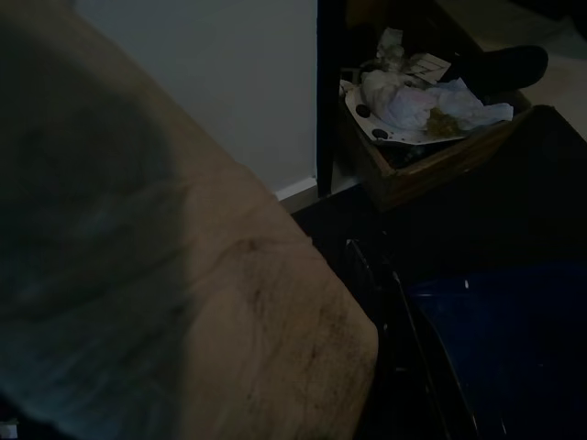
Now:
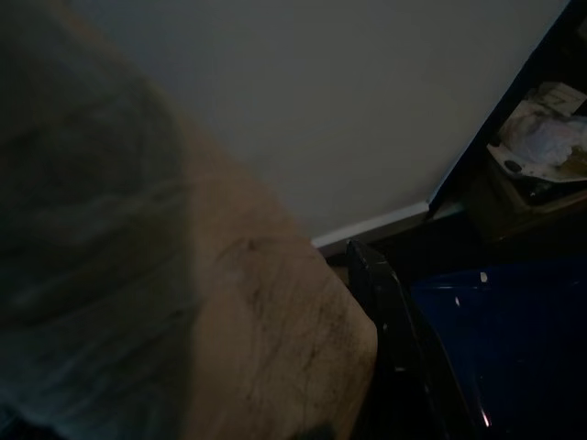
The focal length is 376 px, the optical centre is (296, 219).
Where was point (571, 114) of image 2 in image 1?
[437, 81]
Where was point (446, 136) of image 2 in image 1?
[277, 110]
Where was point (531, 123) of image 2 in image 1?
[390, 91]
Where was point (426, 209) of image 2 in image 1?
[315, 184]
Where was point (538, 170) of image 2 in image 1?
[407, 135]
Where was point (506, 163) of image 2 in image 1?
[374, 131]
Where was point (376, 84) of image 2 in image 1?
[145, 64]
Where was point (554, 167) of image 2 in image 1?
[422, 132]
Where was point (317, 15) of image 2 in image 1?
out of view
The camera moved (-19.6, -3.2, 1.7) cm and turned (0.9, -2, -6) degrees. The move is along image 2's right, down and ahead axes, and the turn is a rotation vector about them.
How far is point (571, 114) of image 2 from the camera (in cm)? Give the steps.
In image 1: (437, 81)
Lens distortion: small
With the camera's turn undone = (437, 81) rotated by (-0.9, 2, 6) degrees = (465, 102)
Shift in x = 465 - 571 = -106 px
Pixels from centre = 465 - 296 = 169 px
Depth = (focal length * move right - pixels from centre * move ahead) / shift = (376 * (-19.6) - 169 * 1.7) / (-106) = (-7369.6 - 287.3) / (-106) = -7656.9 / (-106) = 72.2 cm
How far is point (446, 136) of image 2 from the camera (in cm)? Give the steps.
In image 1: (277, 110)
Lens distortion: small
With the camera's turn undone = (277, 110) rotated by (-0.9, 2, 6) degrees = (301, 116)
Shift in x = 301 - 446 = -145 px
Pixels from centre = 301 - 296 = 5 px
Depth = (focal length * move right - pixels from centre * move ahead) / shift = (376 * (-19.6) - 5 * 1.7) / (-145) = (-7369.6 - 8.5) / (-145) = -7378.1 / (-145) = 50.9 cm
